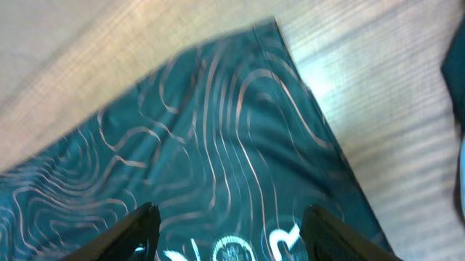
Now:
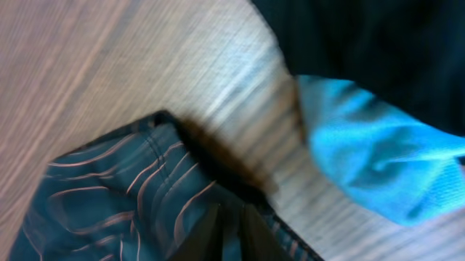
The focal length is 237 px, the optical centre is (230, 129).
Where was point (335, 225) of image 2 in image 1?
out of view
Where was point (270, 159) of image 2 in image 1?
[407, 196]
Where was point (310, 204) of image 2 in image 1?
[431, 249]
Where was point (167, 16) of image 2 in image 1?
[362, 59]
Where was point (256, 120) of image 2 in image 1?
[407, 161]
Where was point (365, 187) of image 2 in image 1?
out of view
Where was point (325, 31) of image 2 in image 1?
out of view
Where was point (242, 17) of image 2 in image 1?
[428, 80]
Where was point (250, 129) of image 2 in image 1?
[398, 166]
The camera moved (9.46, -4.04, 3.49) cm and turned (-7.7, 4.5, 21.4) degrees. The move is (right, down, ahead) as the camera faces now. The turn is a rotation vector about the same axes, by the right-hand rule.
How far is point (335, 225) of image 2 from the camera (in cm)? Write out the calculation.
Match in image 1: out of view, so can't triangulate
Estimated depth: about 14.6 cm
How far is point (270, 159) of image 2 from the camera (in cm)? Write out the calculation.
Match in image 1: (407, 196)
Lens distortion: small
Without the rotation = (407, 196) rotated by (7.7, -4.5, -21.4) degrees = (384, 100)
Shift in x = 384 - 270 = 114 px
Pixels from centre = 384 - 230 = 154 px
Depth = (focal length * move right - pixels from centre * move ahead) / shift = (237 * 9.46 - 154 * 3.49) / 114 = (2242.02 - 537.46) / 114 = 1704.56 / 114 = 15.0 cm
